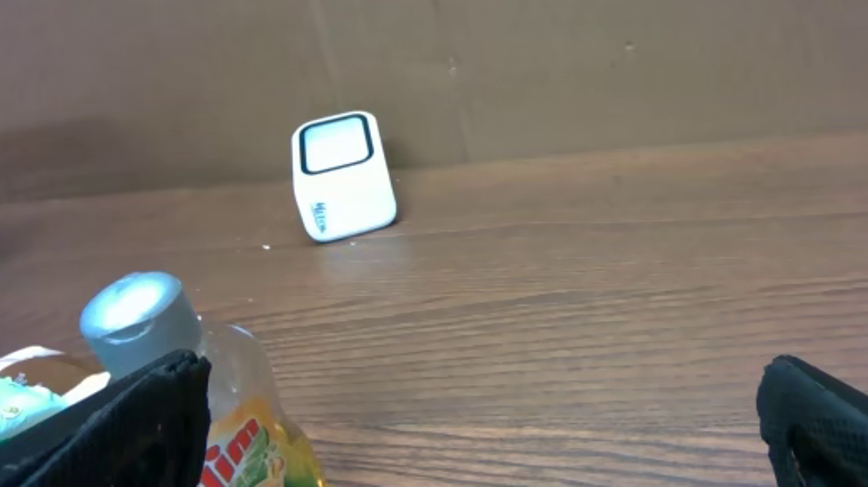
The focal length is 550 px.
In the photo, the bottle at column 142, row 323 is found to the left of the gripper.
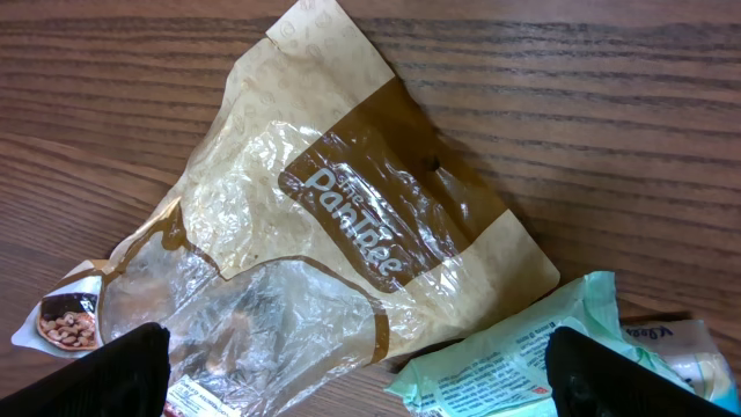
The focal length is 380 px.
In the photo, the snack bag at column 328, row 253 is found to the left of the gripper.
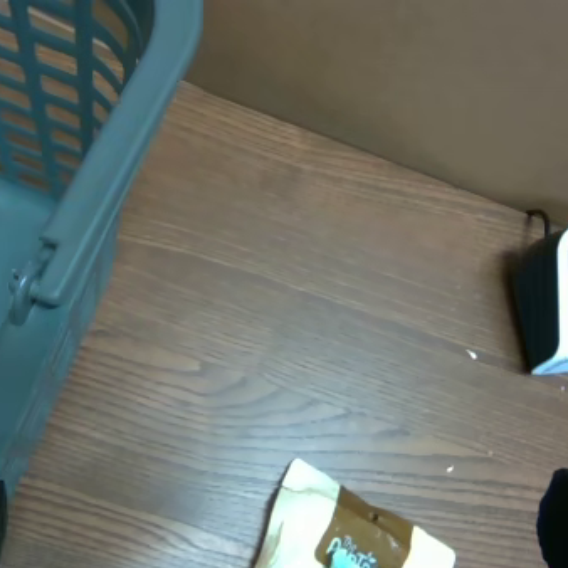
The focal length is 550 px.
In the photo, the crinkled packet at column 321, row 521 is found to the right of the gripper.
